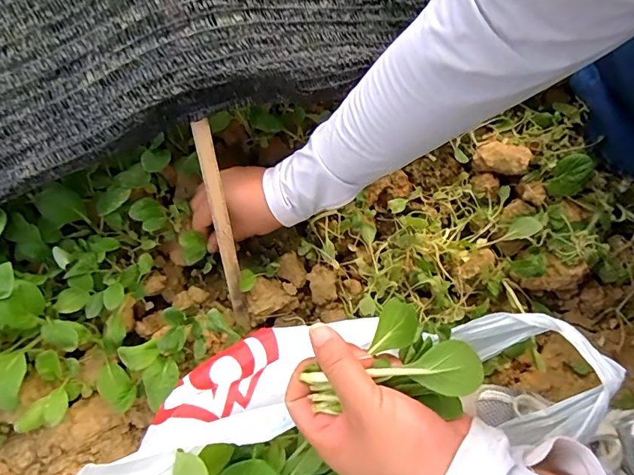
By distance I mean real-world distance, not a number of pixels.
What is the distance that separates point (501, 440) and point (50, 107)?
1.240 feet

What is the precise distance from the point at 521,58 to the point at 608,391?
19.1 cm

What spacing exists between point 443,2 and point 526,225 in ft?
0.945

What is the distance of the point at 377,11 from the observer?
41.1cm

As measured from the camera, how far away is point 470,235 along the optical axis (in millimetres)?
499

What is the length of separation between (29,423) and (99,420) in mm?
59

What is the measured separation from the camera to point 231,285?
0.416 metres

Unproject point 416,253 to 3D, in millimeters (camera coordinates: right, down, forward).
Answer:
(104, 17, 462)

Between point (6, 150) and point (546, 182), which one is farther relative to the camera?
point (546, 182)

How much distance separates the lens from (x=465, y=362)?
0.227m

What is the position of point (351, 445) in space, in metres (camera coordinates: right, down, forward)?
(0.017, 0.101, 0.218)

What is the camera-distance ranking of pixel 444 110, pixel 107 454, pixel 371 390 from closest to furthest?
pixel 371 390 < pixel 444 110 < pixel 107 454

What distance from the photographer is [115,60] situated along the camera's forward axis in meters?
0.323

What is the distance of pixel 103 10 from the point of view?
0.320 metres

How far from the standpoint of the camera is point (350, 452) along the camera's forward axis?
22.0 cm

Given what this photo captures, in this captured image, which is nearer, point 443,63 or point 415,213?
point 443,63

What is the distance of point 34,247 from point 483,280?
438 millimetres

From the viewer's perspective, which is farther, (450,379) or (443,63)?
(443,63)

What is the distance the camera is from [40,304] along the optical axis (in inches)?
15.06

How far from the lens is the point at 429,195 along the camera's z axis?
1.650 feet

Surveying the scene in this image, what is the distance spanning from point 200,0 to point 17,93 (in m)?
0.163

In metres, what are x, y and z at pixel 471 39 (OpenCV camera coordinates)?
(0.093, -0.119, 0.263)

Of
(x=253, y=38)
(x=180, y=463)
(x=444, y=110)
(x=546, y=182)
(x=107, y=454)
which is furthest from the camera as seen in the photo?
(x=546, y=182)
